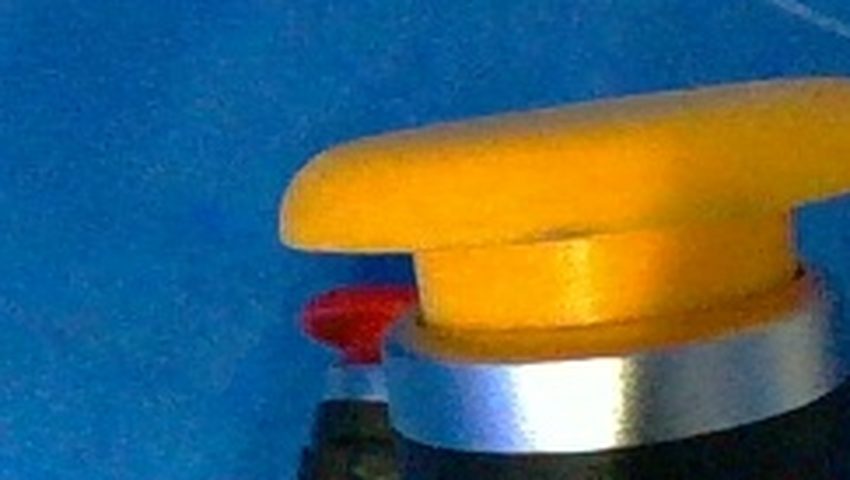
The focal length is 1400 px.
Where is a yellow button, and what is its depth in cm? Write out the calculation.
Location: (610, 211)
Endpoints: (590, 106), (620, 322)
Apparent size = sqrt((620 - 590)^2 + (322 - 106)^2) = 218 px
True size: about 1.2 cm
Depth = focal length * true size / apparent size = 1400 * 1.2 / 218 = 7.7 cm
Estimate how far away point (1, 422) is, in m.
0.236
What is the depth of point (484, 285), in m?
0.081
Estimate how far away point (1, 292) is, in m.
0.242
